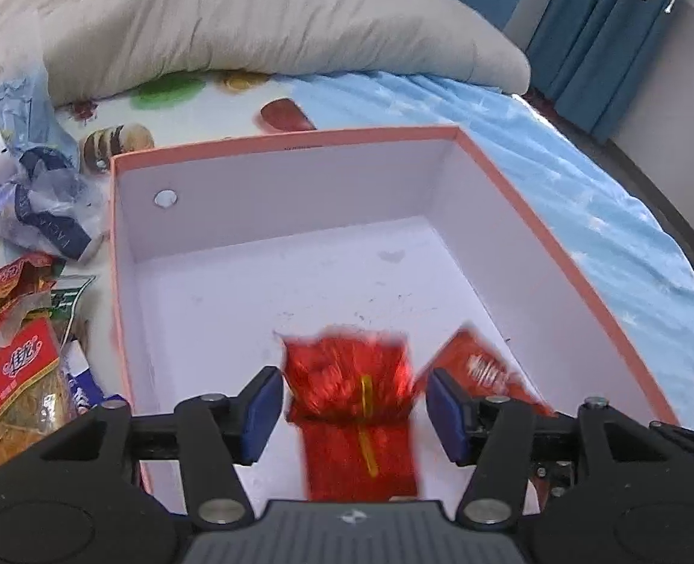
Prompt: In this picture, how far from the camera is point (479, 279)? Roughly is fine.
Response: Estimated at 0.42 m.

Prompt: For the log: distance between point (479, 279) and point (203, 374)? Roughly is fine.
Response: Roughly 0.26 m.

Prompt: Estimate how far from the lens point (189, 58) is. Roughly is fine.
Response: Depth: 0.52 m.

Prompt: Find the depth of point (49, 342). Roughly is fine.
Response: Close to 0.27 m.

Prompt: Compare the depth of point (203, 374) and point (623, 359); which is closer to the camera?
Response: Point (623, 359).

